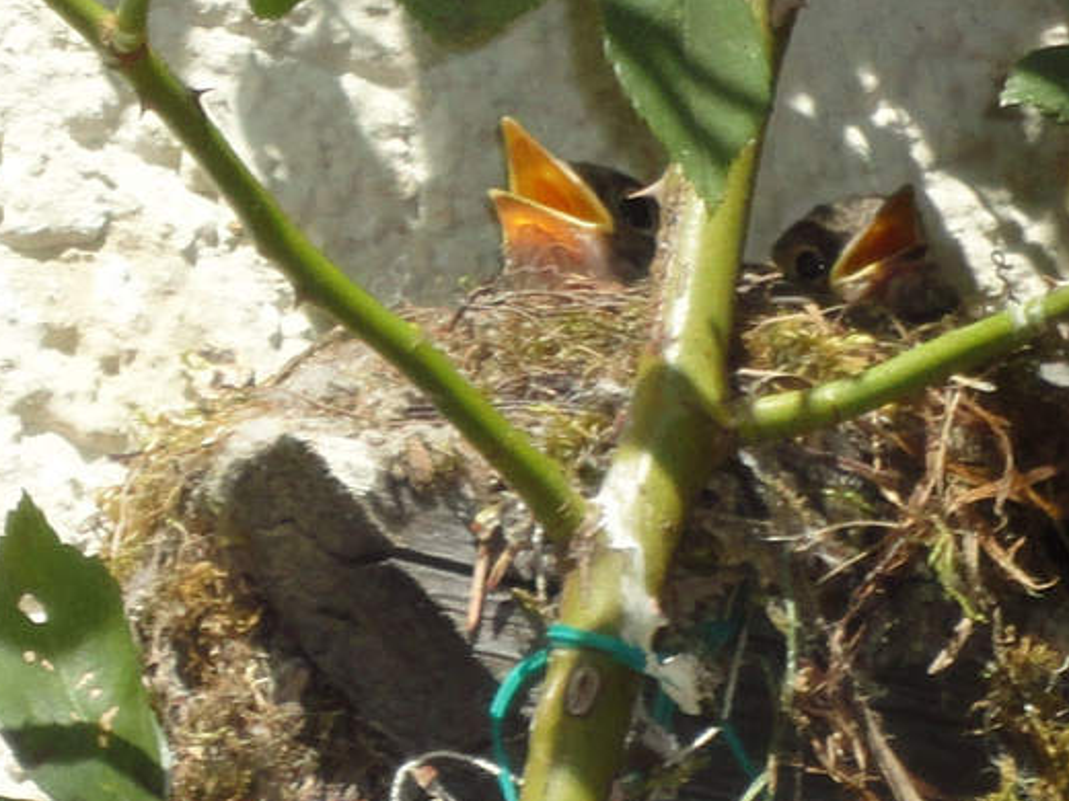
Depth reading at the green rose stem at (118, 40) in cm?
Answer: 38.5 cm
Looking at this photo, what's the depth of the nestling bird at (866, 259) in cm?
Answer: 52.7 cm
Say the depth of the teal plastic tie at (745, 763). Give it in cm.
Answer: 46.0 cm
camera to the surface at (938, 569) distance pls
Give it in cm.
Answer: 47.5 cm
Need to know the nearer one: the surface at (1000, 150) or the surface at (1000, 440).
Answer: The surface at (1000, 440)
depth of the green leaf at (70, 682)
Give it in cm.
Answer: 43.6 cm
Estimate the camera's range to the surface at (270, 452). Give it in cm.
Answer: 45.6 cm
